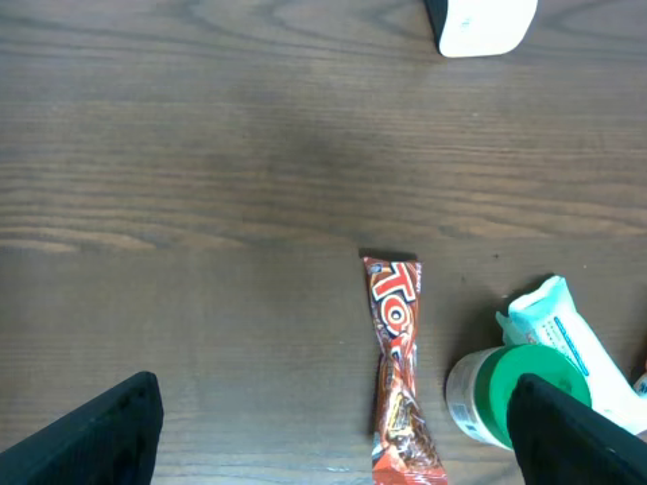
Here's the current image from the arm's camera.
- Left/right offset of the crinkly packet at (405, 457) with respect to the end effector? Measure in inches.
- right by 2.0 inches
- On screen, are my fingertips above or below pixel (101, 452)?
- above
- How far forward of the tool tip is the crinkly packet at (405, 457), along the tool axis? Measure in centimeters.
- 13.0 centimeters
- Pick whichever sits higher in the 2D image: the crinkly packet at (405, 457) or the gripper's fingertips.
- the gripper's fingertips
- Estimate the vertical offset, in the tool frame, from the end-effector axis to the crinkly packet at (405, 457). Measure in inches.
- down by 7.4 inches
